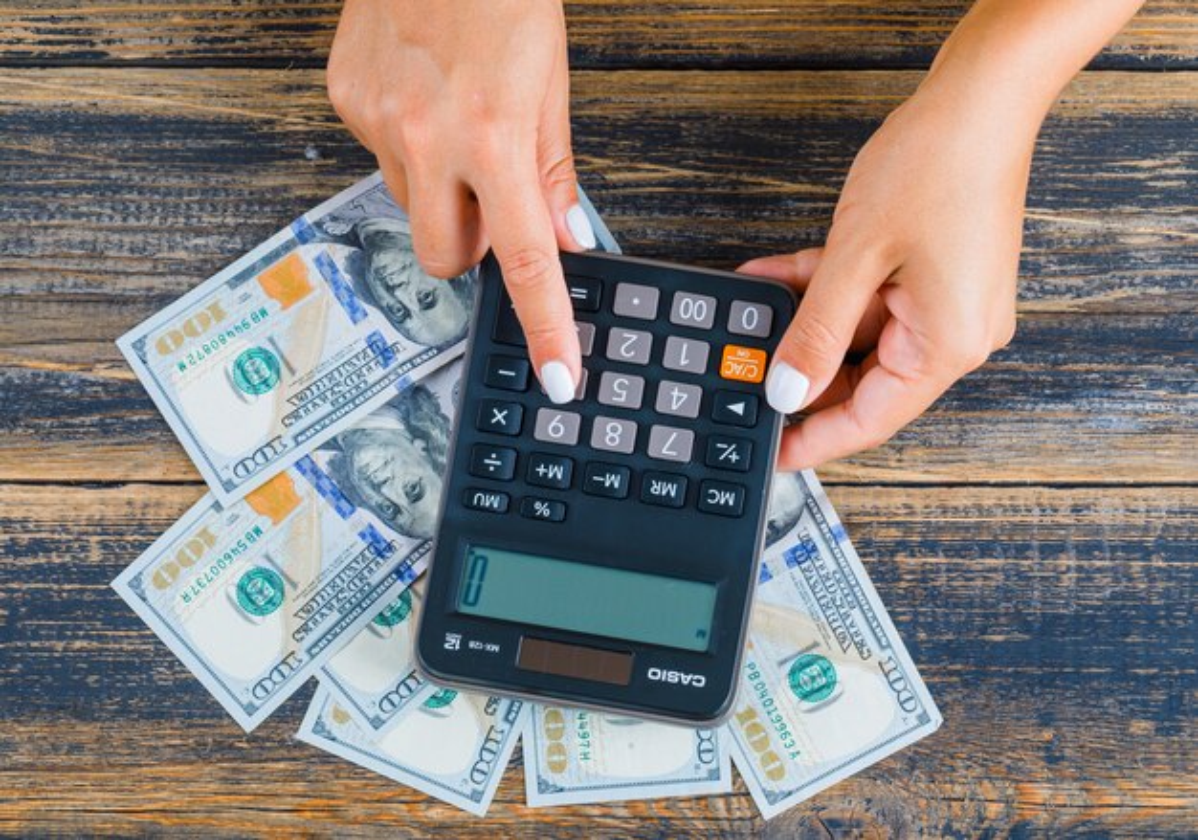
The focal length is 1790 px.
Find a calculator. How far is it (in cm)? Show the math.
Location: (611, 494)
Edge pixels: (550, 701), (676, 268)
Apparent size = √((676 - 550)² + (701 - 268)²) = 451 px
Actual size ≈ 14.3 cm
Distance from the camera = focal length · actual size / apparent size = 1790 · 14.3 / 451 = 56.8 cm
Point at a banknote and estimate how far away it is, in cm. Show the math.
Location: (301, 555)
Edge pixels: (182, 659), (458, 383)
Apparent size = √((458 - 182)² + (659 - 383)²) = 390 px
Actual size ≈ 13.0 cm
Distance from the camera = focal length · actual size / apparent size = 1790 · 13.0 / 390 = 59.7 cm
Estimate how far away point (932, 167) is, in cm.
52.5
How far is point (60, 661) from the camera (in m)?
0.599
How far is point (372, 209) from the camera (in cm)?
60.3
